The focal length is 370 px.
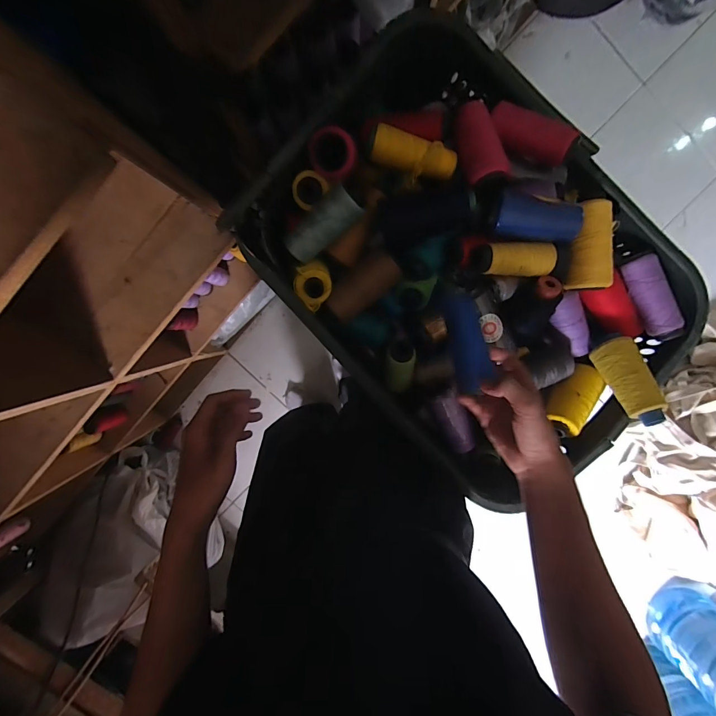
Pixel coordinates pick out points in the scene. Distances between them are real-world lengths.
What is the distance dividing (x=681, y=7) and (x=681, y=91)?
263 mm

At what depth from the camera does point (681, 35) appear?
1138 mm

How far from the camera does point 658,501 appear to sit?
4.117ft

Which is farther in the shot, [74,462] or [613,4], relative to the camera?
[613,4]

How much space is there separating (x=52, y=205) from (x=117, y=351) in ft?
1.239

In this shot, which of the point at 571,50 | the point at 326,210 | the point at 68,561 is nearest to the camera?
the point at 326,210

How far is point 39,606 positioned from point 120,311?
945 millimetres

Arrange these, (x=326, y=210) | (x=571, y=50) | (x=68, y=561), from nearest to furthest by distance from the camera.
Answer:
(x=326, y=210) < (x=68, y=561) < (x=571, y=50)

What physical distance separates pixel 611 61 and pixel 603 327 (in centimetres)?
113.0

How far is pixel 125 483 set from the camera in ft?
3.544

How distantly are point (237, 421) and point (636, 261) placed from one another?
53.4 centimetres

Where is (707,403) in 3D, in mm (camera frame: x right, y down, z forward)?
(1053, 137, 1112)

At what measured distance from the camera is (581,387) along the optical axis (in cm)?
50.1

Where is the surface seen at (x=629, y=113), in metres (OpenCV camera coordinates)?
(0.890, -0.802, 1.208)

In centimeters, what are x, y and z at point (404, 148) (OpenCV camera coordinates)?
(5.4, -24.2, 42.6)

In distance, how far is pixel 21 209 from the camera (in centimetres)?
28.6

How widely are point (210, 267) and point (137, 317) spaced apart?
0.150 meters

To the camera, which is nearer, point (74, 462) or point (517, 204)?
point (517, 204)

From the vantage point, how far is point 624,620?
1.062 ft

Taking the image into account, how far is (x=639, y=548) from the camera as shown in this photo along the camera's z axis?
1315 millimetres

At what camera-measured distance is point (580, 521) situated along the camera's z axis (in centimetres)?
35.1

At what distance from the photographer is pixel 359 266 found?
0.492 meters

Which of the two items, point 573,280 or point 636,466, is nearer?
point 573,280
